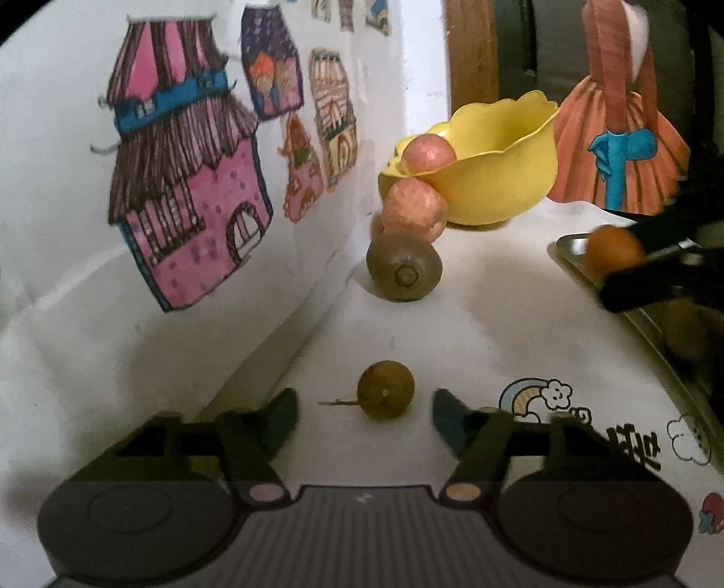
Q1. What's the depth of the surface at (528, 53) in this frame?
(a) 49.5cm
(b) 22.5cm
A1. (a)

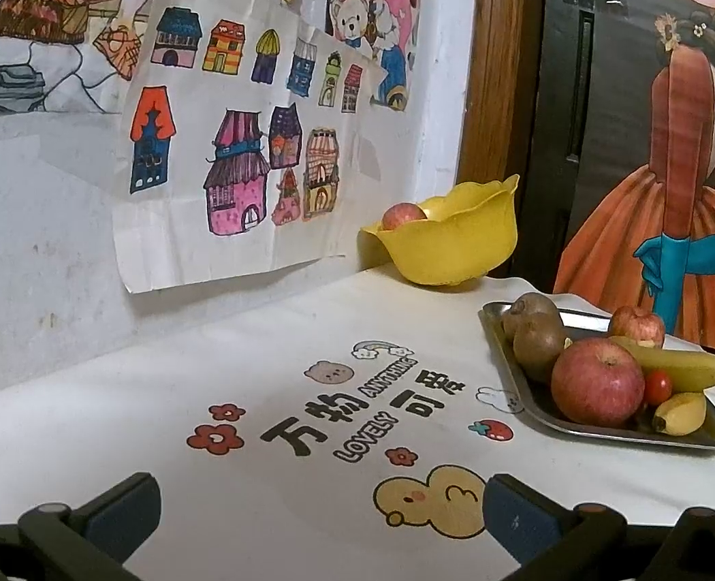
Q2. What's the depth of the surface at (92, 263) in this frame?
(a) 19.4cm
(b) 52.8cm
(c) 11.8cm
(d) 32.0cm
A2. (d)

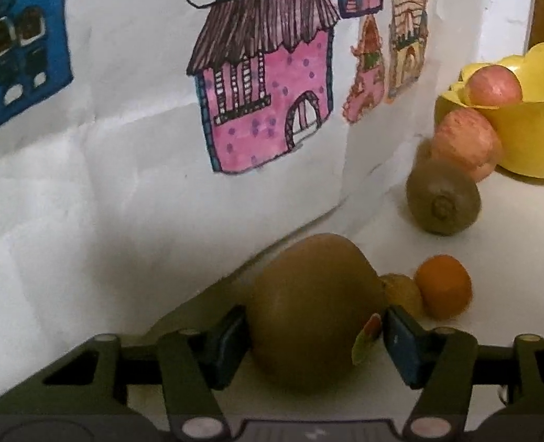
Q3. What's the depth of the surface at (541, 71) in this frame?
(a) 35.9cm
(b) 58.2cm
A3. (a)

